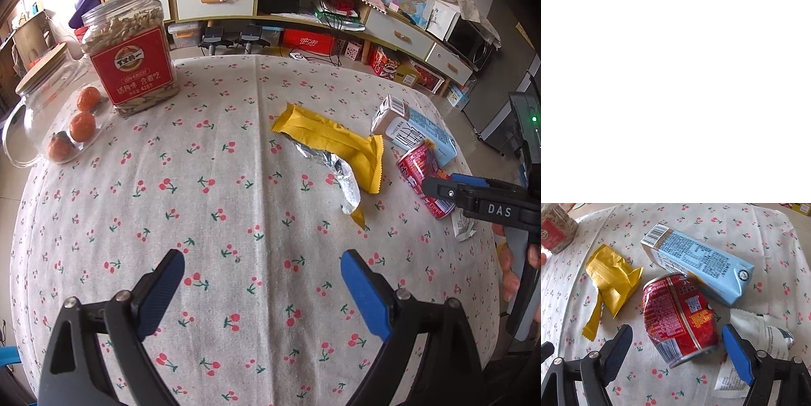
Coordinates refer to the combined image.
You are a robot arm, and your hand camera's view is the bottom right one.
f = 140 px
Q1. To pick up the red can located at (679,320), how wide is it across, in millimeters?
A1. 62 mm.

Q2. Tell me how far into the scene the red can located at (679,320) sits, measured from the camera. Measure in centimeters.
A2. 11.9 cm.

